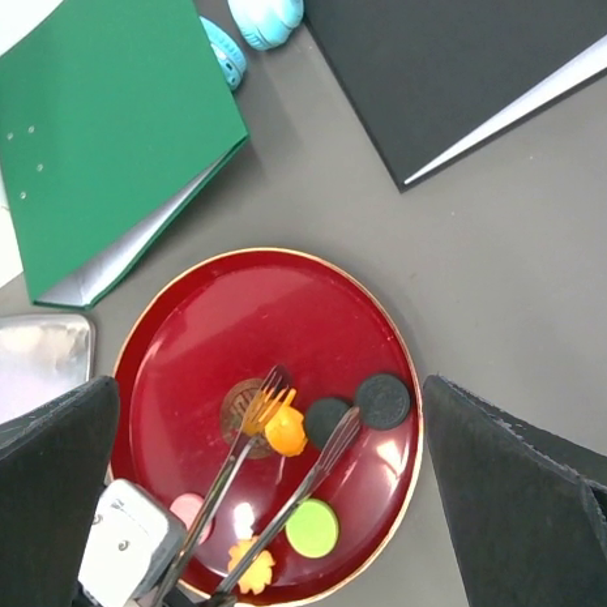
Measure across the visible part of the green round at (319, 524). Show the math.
True span ≈ 4.7 cm
Opposite edges: (294, 550), (334, 510)
Span in the image = √((334 − 294)² + (550 − 510)²) = 57 px
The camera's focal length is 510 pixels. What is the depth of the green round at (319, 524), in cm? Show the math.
Depth = focal length × true span ÷ span in the image = 510 × 4.7 ÷ 57 = 42.1 cm
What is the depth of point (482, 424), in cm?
10.7
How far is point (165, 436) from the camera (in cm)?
49.2
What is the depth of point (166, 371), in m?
0.505
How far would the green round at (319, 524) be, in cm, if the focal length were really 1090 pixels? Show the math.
Depth = focal length × true span ÷ span in the image = 1090 × 4.7 ÷ 57 = 89.9 cm
